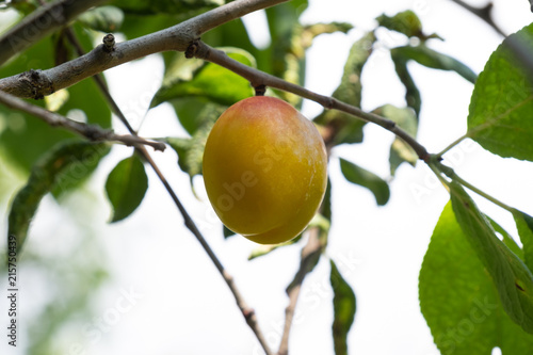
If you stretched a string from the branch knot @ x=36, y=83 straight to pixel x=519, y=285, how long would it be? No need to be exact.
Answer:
17 cm
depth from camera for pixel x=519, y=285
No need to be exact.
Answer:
30 cm
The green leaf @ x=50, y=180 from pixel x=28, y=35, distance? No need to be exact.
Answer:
13 cm
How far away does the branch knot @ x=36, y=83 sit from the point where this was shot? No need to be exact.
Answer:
25 cm
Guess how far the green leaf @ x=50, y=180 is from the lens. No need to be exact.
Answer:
38 cm
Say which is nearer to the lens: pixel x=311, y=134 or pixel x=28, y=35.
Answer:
pixel x=28, y=35
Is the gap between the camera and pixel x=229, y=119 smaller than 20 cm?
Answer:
no
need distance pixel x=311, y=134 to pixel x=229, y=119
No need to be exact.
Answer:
3 cm
